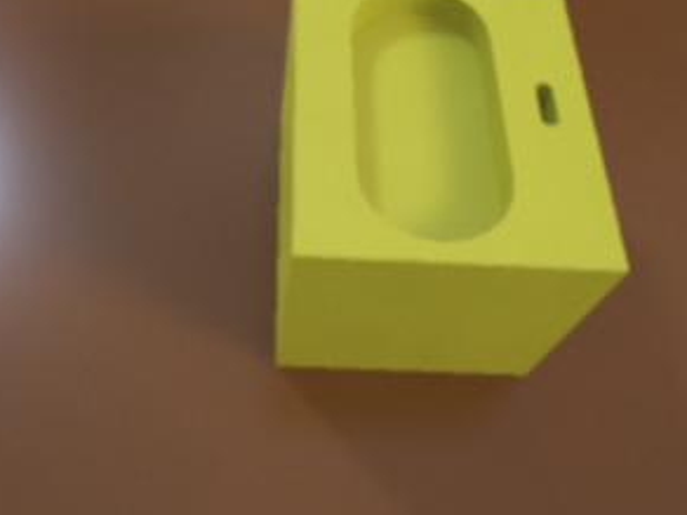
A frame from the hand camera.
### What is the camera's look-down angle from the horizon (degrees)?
About 59 degrees.

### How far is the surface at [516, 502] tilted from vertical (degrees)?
About 90 degrees.

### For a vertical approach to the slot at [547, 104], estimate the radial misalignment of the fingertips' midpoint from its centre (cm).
About 13.2cm.

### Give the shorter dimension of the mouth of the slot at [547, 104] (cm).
About 0.5cm.

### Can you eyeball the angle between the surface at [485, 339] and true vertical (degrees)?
About 0 degrees.

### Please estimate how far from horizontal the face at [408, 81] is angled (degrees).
About 0 degrees.

